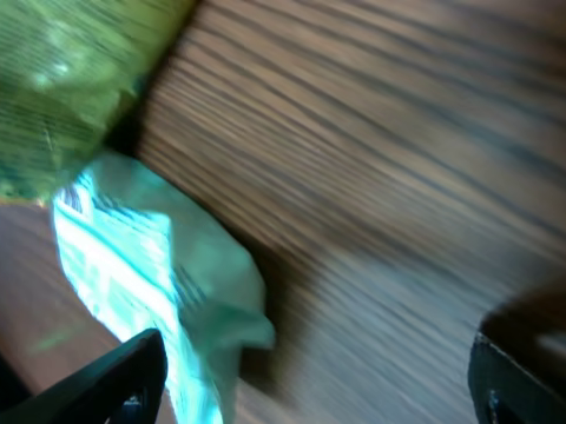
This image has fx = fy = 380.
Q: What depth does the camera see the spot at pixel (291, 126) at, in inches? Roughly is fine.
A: It's roughly 4in from the lens.
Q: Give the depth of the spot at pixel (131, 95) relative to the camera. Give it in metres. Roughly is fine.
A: About 0.14m.
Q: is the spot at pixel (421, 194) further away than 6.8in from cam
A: No.
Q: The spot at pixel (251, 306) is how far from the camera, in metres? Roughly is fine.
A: About 0.12m from the camera.
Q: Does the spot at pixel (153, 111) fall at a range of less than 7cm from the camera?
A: No.
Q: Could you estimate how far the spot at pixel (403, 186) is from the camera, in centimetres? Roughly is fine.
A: 9cm, roughly.
